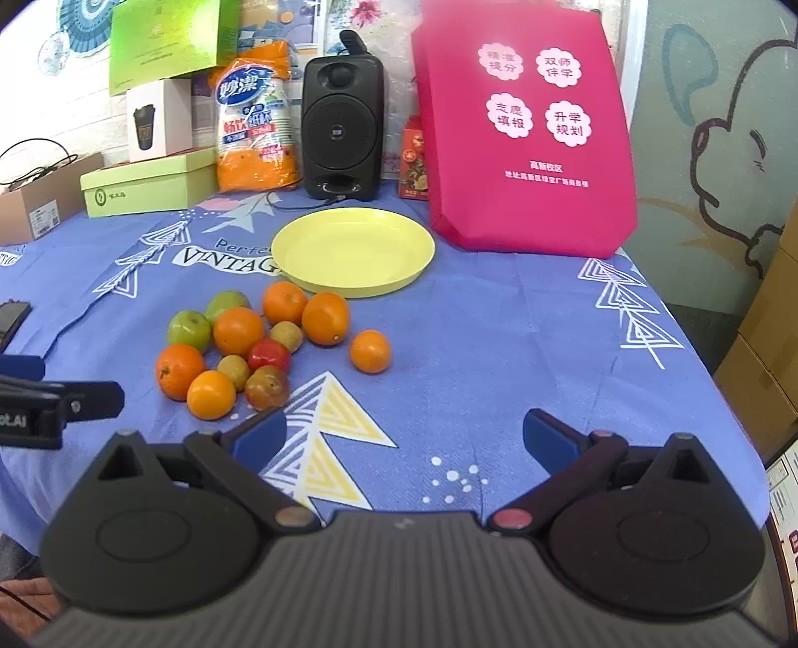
The yellow plate at (347, 250) and the small orange at (325, 316) are 16.4 centimetres apart.
Of the pink bag at (524, 122) and the small orange at (325, 316), the lower depth value goes to the small orange.
The true width of the small orange at (325, 316) is 3.9 centimetres.
